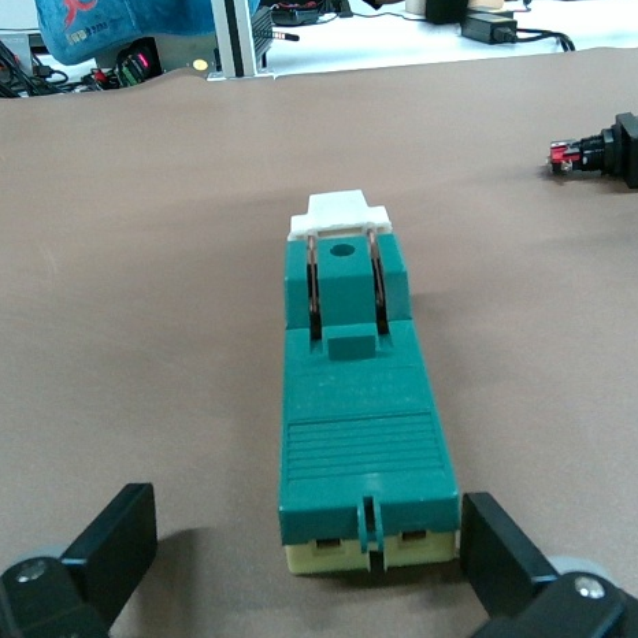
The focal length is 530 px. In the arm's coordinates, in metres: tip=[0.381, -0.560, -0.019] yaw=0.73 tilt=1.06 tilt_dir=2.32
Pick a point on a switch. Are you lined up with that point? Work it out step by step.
Switch: at (362, 390)
Going straight down, the gripper lands at: (310, 516)
Error right in the image ≈ 0.018 m
Error up in the image ≈ 0.014 m
Image right, in the arm's axes = (cos(yaw), sin(yaw)) = (cos(0.73), sin(0.73)) = (0.745, 0.667)
Image up, in the arm's axes = (-sin(yaw), cos(yaw)) = (-0.667, 0.745)
Move = error right · image right + error up · image up = 0.018 · (0.745, 0.667) + 0.014 · (-0.667, 0.745) = (0.004, 0.022) m
Target = tip + move = (0.381, -0.560) + (0.004, 0.022) = (0.385, -0.538) m
Length of the move = √(0.004² + 0.022²) = 0.022 m
Lined up (within 0.02 m)? 0.022 ≥ 0.02, so no
